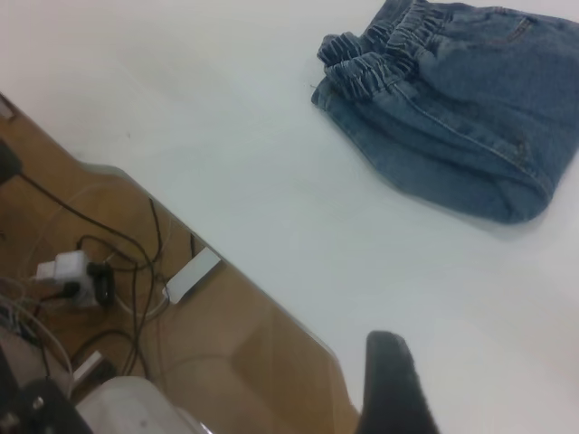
For this image, determine the depth of pixel (482,90). [m] Round it. Return JSON.
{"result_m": 0.50}

For this image, determine the depth of pixel (474,259). [m] Round it. Return JSON.
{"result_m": 0.47}

For this image, determine the depth of pixel (555,26). [m] Round it. Return JSON.
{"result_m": 0.53}

For this image, determine the depth of pixel (196,123). [m] Round it. Return JSON.
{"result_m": 0.61}

For this image, determine the depth of pixel (248,225). [m] Round it. Return JSON.
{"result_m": 0.53}

